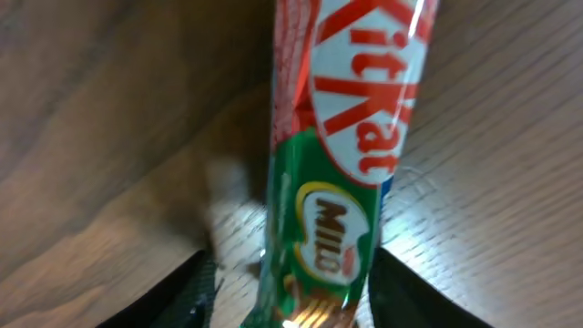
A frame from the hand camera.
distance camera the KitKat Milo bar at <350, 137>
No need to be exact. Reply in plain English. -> The scene depth at the KitKat Milo bar at <350, 137> is 54 mm.
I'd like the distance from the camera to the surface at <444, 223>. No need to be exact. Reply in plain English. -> The surface at <444, 223> sits 87 mm from the camera.
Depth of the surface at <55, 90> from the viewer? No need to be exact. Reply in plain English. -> The z-distance from the camera to the surface at <55, 90> is 75 mm.
